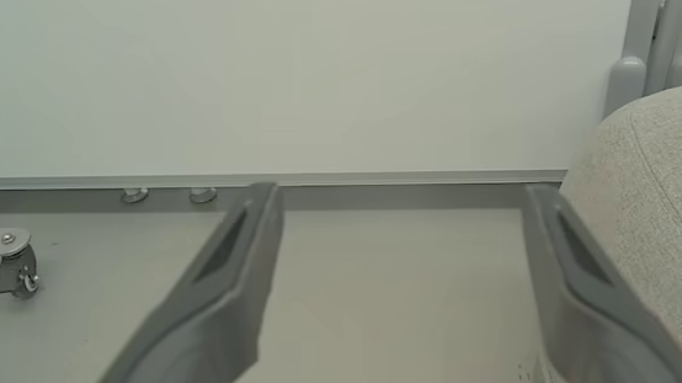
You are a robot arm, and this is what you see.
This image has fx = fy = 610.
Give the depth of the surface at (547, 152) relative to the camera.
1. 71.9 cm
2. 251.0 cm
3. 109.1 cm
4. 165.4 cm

1

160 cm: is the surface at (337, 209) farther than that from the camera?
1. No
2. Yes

1

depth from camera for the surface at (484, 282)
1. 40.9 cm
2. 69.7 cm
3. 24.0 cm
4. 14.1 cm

2

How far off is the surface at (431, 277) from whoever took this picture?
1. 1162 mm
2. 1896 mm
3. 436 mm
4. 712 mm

4

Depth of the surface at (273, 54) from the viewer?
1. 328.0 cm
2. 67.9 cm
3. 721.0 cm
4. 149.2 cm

2

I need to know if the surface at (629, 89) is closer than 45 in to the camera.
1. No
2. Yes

2

